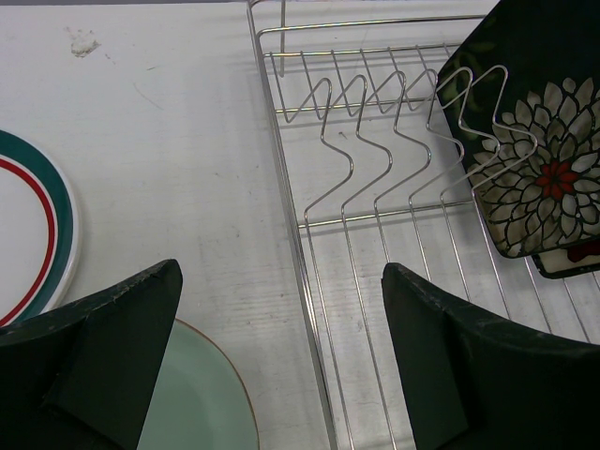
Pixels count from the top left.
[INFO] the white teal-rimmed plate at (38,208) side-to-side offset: 20 cm to the left
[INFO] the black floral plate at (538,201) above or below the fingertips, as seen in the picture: above
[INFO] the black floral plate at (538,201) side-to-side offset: 19 cm to the right
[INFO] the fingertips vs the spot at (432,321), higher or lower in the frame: higher
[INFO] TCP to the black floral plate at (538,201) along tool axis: 11 cm
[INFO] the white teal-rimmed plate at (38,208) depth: 29 cm
